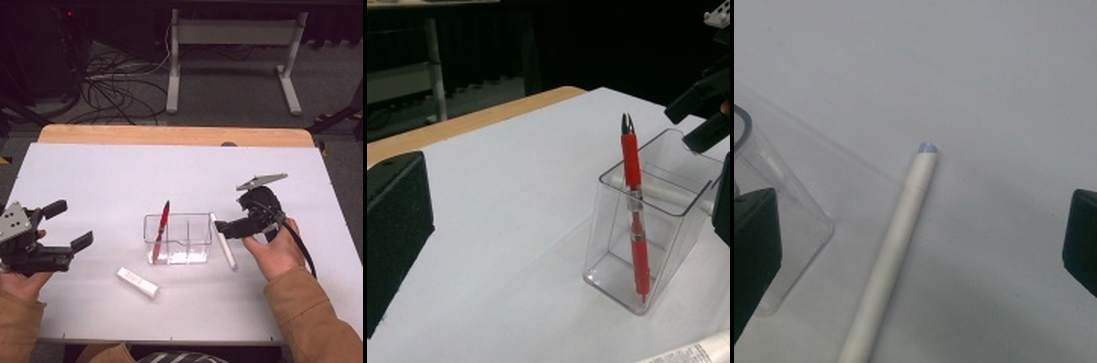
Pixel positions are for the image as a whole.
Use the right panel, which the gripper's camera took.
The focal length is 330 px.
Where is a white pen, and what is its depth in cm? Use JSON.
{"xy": [893, 256], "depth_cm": 17.2}
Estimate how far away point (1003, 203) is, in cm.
18.2
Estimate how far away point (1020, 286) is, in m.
0.17
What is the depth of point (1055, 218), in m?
0.18
